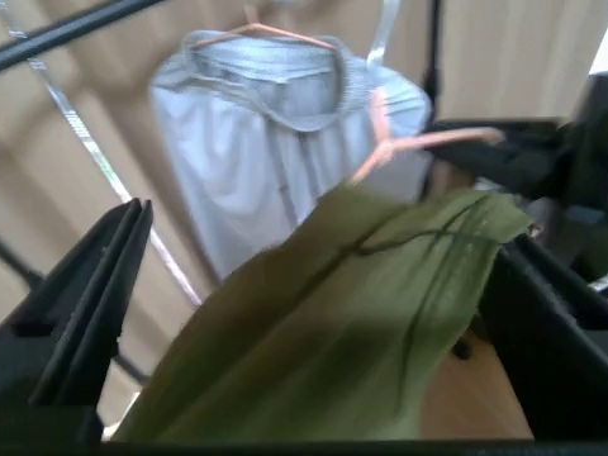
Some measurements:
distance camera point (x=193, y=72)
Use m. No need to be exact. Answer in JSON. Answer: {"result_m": 0.58}
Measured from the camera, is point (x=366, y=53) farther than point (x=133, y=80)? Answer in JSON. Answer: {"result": true}
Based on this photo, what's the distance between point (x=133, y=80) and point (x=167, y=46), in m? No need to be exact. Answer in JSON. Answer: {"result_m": 0.09}
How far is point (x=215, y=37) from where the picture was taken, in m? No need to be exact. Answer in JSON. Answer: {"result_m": 0.56}
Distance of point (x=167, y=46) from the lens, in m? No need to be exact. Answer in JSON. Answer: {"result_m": 0.65}
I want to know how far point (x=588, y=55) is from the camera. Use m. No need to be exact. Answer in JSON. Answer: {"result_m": 1.32}
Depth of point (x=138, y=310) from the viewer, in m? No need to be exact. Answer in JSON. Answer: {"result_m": 1.03}
